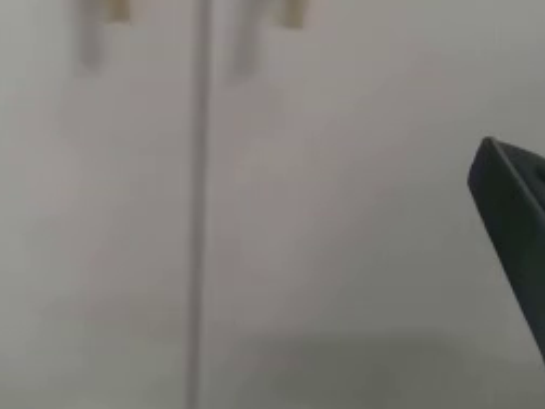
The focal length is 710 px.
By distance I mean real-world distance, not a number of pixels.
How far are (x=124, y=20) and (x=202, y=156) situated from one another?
103 mm

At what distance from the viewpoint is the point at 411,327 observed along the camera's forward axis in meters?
0.571

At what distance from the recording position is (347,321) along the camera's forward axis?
0.564 m

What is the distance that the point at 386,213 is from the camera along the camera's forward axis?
473 mm

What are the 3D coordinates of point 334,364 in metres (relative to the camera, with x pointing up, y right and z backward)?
(-0.133, 0.049, -0.610)

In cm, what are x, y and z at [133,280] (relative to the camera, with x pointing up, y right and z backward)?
(-5.5, -10.3, -51.2)

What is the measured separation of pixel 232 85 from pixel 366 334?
0.882 ft

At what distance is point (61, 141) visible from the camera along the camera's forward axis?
410 millimetres

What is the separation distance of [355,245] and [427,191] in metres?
0.063

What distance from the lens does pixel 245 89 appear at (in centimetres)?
39.2

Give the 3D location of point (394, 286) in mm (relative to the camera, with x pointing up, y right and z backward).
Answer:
(-59, 86, -532)

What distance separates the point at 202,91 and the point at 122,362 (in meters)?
0.297

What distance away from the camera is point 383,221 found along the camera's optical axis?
18.88 inches

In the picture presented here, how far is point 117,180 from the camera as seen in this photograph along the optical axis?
436 millimetres

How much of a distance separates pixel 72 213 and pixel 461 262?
0.269 m

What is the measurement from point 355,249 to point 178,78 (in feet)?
0.610

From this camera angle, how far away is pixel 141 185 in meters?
0.441

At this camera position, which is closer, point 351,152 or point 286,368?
point 351,152

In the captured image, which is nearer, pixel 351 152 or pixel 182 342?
pixel 351 152

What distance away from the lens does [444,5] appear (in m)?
0.363

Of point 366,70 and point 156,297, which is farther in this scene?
point 156,297
